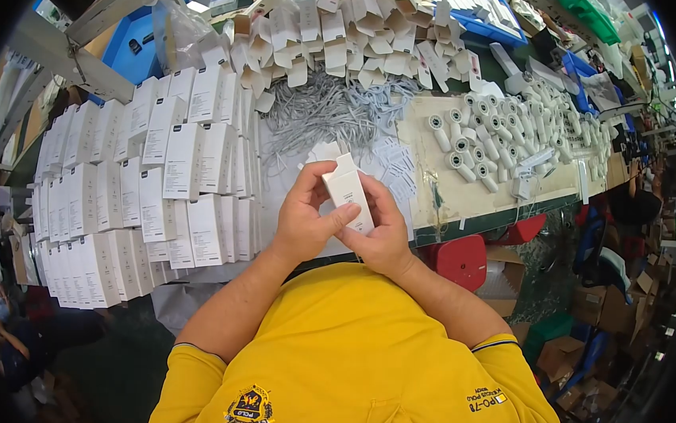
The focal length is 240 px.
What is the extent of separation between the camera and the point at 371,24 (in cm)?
46.4

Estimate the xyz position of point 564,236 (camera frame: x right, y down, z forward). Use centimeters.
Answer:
(201.3, 21.1, 145.0)

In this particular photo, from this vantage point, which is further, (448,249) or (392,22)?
(448,249)

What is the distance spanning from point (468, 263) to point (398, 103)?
73.1cm

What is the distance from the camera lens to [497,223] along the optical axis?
0.675 m

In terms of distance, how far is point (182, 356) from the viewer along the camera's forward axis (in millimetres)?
231

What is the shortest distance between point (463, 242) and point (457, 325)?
719 millimetres

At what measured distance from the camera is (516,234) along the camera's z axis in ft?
3.362

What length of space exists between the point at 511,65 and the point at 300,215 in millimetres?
993

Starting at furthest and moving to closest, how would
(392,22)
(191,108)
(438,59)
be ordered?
(438,59) → (392,22) → (191,108)

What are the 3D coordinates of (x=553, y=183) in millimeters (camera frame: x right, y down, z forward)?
(868, -114, 686)

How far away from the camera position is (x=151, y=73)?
0.472 meters

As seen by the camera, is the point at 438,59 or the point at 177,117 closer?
the point at 177,117

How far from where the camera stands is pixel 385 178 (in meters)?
0.624

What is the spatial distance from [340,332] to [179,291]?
3.673 feet

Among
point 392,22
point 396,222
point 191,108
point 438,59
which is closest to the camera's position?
point 396,222

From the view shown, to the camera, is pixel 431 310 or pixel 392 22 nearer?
pixel 431 310

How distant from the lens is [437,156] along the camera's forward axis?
633 mm

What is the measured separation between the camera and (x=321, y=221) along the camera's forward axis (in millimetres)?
291

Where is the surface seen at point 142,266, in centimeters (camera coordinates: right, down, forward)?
(-35.5, 9.9, 32.8)

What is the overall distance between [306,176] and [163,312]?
1269 millimetres

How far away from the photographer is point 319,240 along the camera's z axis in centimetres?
29.5

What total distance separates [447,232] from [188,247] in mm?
638
